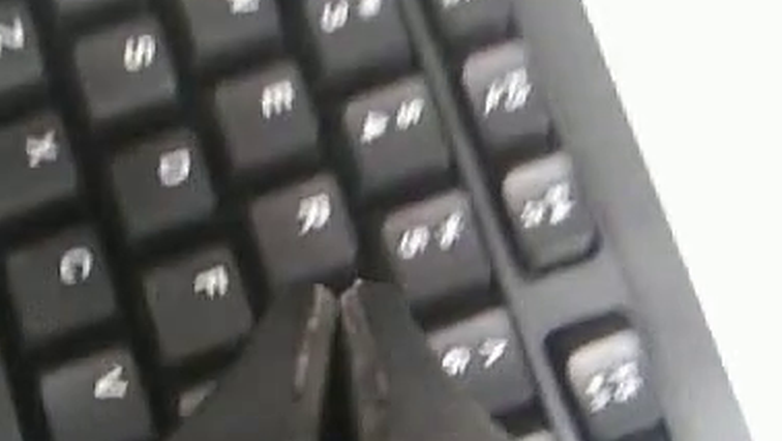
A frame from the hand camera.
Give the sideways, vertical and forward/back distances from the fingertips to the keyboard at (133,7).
Left 3.2 cm / up 3.4 cm / forward 6.2 cm
